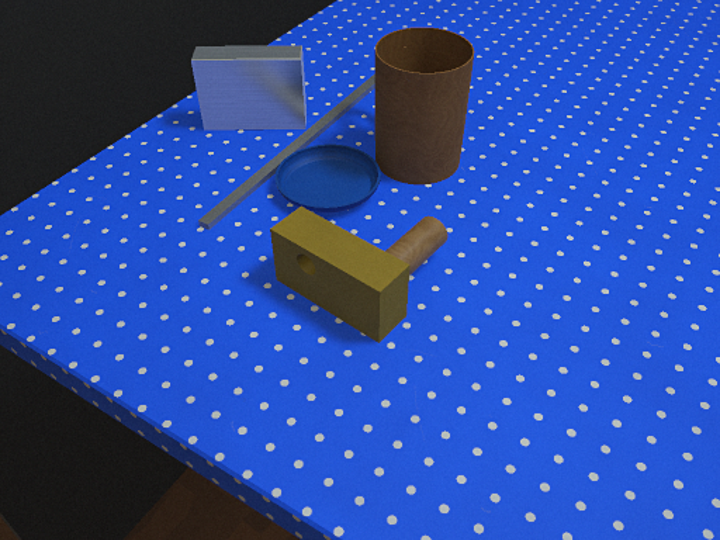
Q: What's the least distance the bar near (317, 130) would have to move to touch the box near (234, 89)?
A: about 6 millimetres
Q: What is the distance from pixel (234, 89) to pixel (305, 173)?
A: about 100 millimetres
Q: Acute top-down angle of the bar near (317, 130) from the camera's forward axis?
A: about 32 deg
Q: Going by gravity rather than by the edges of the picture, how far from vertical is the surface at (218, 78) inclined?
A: about 0 deg
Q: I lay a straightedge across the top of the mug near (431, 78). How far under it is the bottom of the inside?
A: about 93 millimetres
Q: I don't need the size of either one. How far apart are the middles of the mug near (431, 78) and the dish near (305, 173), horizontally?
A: about 83 millimetres
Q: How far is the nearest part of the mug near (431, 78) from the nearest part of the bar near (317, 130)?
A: about 41 millimetres
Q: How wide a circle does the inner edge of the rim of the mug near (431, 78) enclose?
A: about 71 millimetres
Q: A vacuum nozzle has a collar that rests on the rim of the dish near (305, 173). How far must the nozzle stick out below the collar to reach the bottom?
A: about 10 millimetres
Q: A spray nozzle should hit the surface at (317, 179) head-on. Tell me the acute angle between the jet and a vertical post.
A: about 0 deg
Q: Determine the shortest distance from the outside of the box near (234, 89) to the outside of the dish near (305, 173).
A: about 45 millimetres
